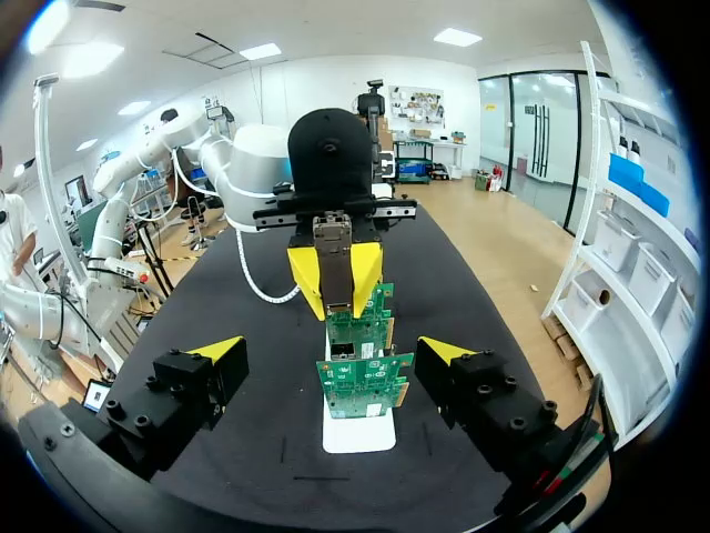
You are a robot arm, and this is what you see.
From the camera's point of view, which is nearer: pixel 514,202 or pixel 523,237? In the comparison between pixel 514,202 and pixel 523,237, the closer to the camera is pixel 523,237.
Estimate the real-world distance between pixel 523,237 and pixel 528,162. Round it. The distance separating pixel 523,237 and pixel 528,162 is roughly 6 ft.
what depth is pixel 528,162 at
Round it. The photo places pixel 528,162 at a depth of 9 ft.
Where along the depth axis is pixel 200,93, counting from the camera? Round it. The distance between the lens and pixel 200,93 is 10 ft.
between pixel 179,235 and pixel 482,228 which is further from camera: Of pixel 179,235 and pixel 482,228, the more distant from the viewpoint is pixel 179,235.
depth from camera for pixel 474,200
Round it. From the lens, pixel 474,200 is about 9 ft away.
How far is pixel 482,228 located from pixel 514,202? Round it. The distance of pixel 482,228 from pixel 514,202 is about 5 ft.
